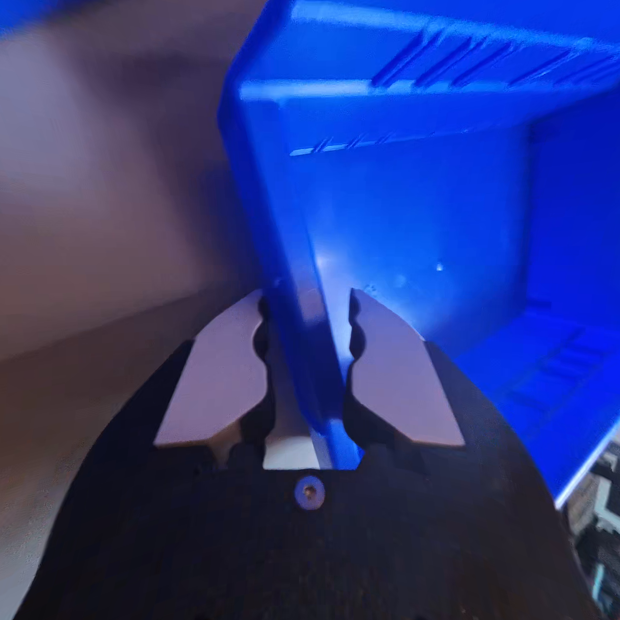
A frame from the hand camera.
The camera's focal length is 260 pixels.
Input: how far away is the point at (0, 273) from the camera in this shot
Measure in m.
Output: About 0.097 m
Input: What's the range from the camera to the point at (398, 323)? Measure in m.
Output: About 0.103 m
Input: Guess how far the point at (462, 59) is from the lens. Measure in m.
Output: About 0.096 m
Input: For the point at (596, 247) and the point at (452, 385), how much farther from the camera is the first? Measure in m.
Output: About 0.145 m
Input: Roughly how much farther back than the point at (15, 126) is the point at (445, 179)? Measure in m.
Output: About 0.102 m
